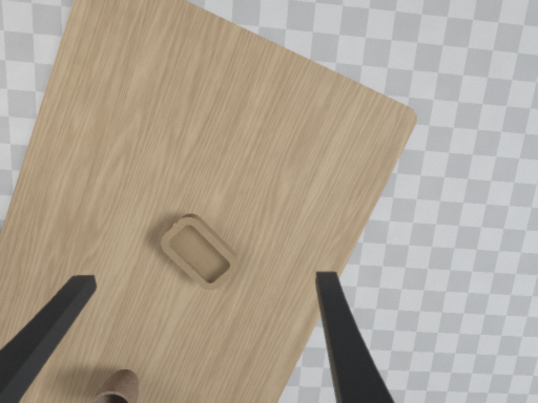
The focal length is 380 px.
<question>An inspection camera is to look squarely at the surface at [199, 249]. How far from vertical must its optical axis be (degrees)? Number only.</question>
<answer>0</answer>
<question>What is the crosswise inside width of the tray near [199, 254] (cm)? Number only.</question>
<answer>3.4</answer>
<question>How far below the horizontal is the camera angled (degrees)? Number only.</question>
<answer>77</answer>
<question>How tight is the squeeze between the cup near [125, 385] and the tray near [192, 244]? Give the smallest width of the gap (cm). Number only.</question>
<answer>13.4</answer>
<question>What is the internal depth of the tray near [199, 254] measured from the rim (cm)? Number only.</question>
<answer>0.8</answer>
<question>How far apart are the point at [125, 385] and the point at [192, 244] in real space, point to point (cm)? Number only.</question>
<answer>17.0</answer>
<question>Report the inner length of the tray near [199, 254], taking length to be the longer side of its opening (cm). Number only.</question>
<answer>6.6</answer>
